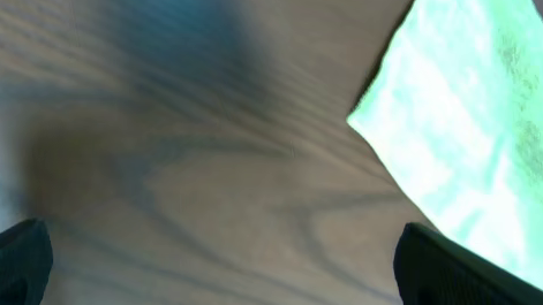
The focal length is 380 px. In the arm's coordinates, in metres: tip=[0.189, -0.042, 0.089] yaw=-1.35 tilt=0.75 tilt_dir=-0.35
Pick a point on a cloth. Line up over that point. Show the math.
Cloth: at (466, 116)
Spot straight below the gripper: (121, 202)
Offset right in the picture ≈ 0.287 m
Offset up in the picture ≈ 0.063 m
Picture right, in the arm's axes = (cos(yaw), sin(yaw)) = (cos(-1.35), sin(-1.35)) = (0.219, -0.976)
Picture up, in the arm's axes = (-sin(yaw), cos(yaw)) = (0.976, 0.219)
Move = offset right × picture right + offset up × picture up = 0.287 × (0.219, -0.976) + 0.063 × (0.976, 0.219) = (0.124, -0.266) m
New position = tip + move = (0.189, -0.042) + (0.124, -0.266) = (0.313, -0.308) m
Length of the move = √(0.124² + (-0.266)²) = 0.293 m
Lined up before the move (within 0.02 m)? 0.293 ≥ 0.02, so no
